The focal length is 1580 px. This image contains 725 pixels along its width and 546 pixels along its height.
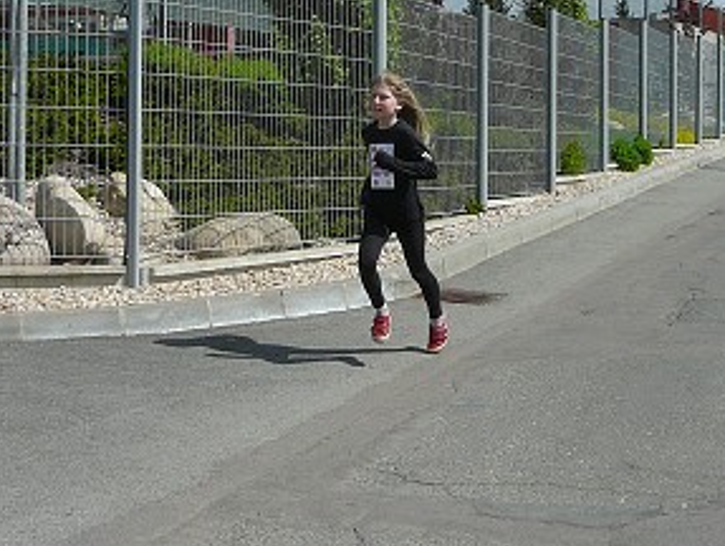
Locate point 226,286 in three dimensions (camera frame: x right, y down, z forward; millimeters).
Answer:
(-1017, 100, 12006)

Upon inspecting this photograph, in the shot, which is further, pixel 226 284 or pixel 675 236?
pixel 675 236

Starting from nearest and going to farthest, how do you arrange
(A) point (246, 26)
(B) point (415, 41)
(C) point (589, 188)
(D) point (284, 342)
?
(D) point (284, 342) → (A) point (246, 26) → (B) point (415, 41) → (C) point (589, 188)

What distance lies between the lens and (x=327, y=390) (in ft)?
29.0

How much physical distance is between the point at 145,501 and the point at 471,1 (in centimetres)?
1842

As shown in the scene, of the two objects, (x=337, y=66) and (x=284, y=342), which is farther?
(x=337, y=66)

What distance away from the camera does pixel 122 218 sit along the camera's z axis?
1241cm

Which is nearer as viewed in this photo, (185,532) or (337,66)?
(185,532)

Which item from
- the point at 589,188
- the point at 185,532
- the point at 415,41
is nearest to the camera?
the point at 185,532

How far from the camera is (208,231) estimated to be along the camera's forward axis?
12.6 meters

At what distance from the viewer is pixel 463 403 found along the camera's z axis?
27.6 feet

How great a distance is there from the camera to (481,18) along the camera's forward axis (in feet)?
56.1

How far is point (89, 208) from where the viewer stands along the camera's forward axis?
12250 millimetres

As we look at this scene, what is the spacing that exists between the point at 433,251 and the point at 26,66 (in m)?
3.86

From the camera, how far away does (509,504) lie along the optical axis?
21.2 ft

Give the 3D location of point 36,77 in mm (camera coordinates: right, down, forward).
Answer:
(-2426, -1465, 11980)

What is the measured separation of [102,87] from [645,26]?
16677 mm

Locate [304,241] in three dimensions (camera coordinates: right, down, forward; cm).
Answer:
(-49, -27, 1341)

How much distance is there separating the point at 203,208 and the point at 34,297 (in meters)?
1.70

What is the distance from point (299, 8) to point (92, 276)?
293 cm

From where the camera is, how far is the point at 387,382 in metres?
9.03

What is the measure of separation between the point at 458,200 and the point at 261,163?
435 centimetres

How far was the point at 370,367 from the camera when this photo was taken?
9.51m
